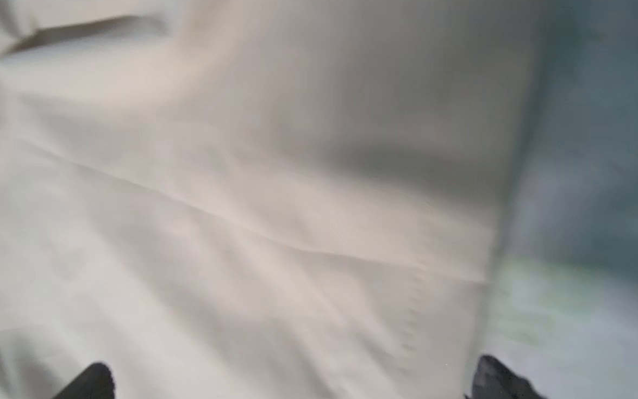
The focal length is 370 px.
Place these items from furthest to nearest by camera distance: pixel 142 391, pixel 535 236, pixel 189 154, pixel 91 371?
1. pixel 142 391
2. pixel 189 154
3. pixel 535 236
4. pixel 91 371

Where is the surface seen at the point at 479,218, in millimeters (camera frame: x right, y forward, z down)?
(56, 136, 6)

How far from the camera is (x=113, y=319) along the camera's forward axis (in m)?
0.20

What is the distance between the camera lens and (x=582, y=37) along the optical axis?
116 mm

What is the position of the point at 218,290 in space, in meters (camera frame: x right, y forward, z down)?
(-0.050, 0.180, 0.041)

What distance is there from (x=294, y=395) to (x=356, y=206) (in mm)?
88

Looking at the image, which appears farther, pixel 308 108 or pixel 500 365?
pixel 308 108

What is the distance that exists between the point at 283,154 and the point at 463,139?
0.229 ft

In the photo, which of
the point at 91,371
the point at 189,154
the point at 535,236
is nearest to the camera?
the point at 91,371

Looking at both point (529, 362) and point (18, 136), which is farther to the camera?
point (18, 136)

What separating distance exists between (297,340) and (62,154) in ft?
0.49

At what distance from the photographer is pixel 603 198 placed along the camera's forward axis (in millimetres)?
122

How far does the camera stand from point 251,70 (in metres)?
0.15

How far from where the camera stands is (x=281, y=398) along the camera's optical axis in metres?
0.18

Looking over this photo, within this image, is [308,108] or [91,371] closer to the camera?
[91,371]

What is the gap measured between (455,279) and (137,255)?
0.15 meters

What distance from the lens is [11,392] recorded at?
232 millimetres

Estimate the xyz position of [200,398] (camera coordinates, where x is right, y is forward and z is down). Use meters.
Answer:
(-0.064, 0.198, 0.098)

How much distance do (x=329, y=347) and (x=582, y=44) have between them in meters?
0.14

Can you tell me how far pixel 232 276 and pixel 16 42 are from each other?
15.7cm

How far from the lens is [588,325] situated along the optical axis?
129 millimetres

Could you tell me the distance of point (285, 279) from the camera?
166mm

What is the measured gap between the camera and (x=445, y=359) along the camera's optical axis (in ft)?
0.48
